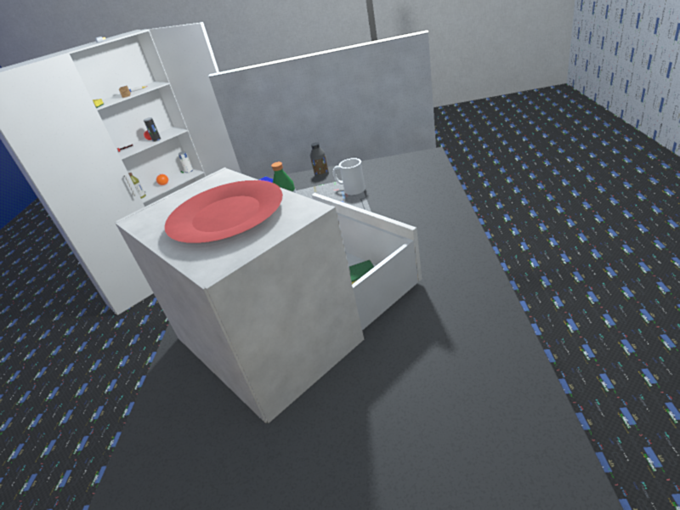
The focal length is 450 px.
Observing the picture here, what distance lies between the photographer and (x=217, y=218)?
821 mm

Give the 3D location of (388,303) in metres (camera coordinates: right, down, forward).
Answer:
(0.108, 0.110, 1.015)

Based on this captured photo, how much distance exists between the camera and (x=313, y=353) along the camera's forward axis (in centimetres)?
86.6

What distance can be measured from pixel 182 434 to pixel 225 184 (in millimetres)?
493

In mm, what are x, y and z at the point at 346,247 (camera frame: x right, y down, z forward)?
(17, -19, 1215)

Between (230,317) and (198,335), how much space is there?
209 millimetres

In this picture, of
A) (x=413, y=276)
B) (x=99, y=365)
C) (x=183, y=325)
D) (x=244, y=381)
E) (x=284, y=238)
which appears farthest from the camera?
(x=99, y=365)

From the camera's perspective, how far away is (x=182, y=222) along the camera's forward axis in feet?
2.698

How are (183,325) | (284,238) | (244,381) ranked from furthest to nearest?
(183,325) > (244,381) > (284,238)

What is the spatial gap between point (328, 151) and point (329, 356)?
4.021ft

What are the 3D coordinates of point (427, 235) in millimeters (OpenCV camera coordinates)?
(240, -55, 1245)

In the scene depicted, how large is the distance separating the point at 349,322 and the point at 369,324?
0.089 m

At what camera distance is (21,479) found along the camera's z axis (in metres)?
1.961

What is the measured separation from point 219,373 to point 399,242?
48.0 cm

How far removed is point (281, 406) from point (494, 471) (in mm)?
383

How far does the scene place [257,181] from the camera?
0.899 metres

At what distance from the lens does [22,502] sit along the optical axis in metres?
1.869

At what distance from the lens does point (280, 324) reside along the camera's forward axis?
0.780 metres

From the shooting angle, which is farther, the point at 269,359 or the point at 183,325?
the point at 183,325

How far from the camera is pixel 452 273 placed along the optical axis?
1093 millimetres

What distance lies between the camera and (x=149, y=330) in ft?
8.649

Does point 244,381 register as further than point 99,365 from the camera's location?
No
